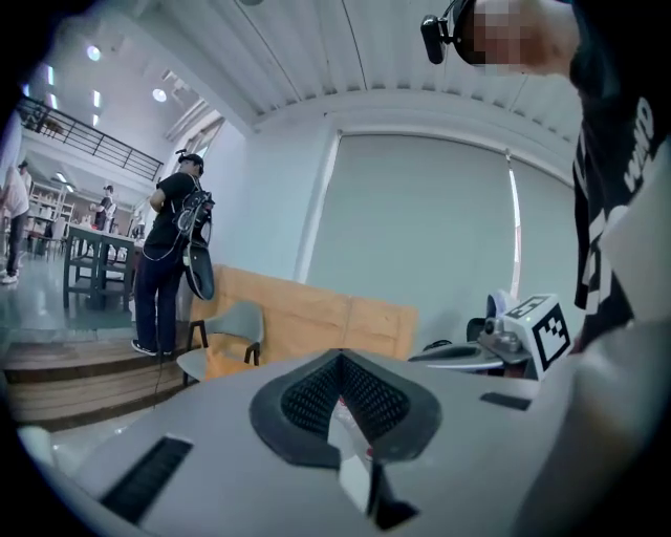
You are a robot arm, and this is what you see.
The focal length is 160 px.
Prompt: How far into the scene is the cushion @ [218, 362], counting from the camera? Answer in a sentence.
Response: By my estimate, the cushion @ [218, 362] is 41.5 cm from the camera.

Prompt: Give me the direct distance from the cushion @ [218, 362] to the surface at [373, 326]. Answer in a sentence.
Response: The straight-line distance between the cushion @ [218, 362] and the surface at [373, 326] is 79.9 cm.

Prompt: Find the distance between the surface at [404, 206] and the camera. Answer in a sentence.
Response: Looking through the camera, the surface at [404, 206] is about 116.8 cm away.

